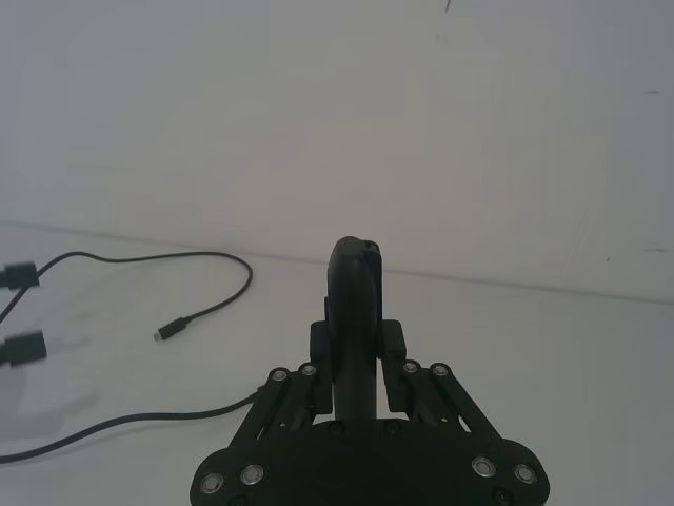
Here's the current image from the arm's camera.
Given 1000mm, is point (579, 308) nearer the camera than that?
yes

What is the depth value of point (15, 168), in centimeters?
59.6

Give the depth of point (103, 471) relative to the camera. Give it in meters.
0.285

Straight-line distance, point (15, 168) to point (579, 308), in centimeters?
78.0

